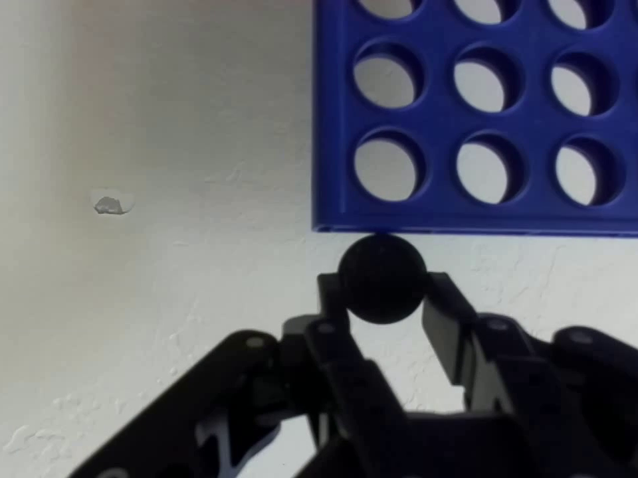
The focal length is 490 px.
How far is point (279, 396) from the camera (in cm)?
11.9
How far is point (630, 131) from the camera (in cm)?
16.7
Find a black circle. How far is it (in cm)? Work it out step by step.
Pixel: (382, 271)
Edge pixels: (373, 235), (394, 322)
Size in the image = sqrt((394 - 373)**2 + (322 - 235)**2) = 89 px
Physical size ~ 3.0 cm
Depth = focal length * physical size / size in the image = 490 * 3.0 / 89 = 16.5 cm
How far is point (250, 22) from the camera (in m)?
0.257
